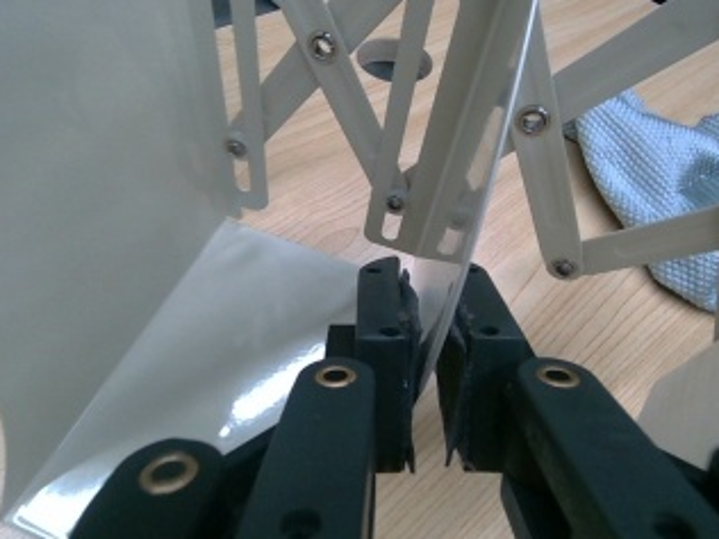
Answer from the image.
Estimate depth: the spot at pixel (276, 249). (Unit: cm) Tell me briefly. Maybe 22.4 centimeters.
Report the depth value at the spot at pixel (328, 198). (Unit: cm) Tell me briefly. Around 24.4 centimeters.
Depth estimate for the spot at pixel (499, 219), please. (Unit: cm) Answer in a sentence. I'd say 24.8 centimeters.
